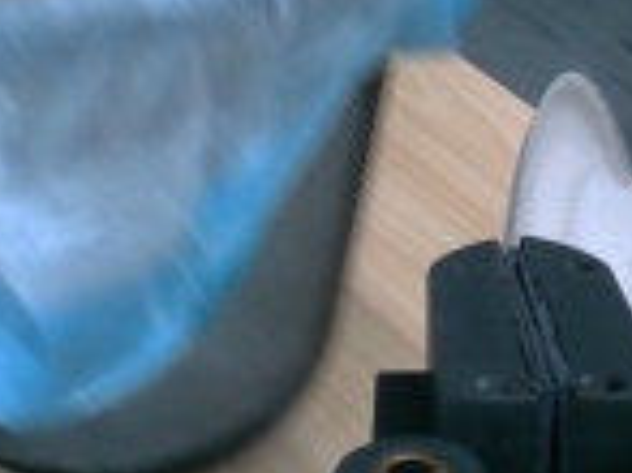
The spot at pixel column 621, row 109 lies at roughly 137cm from the camera.
The spot at pixel column 561, row 311 lies at roughly 9cm from the camera.
The spot at pixel column 341, row 445 lies at roughly 41cm from the camera.
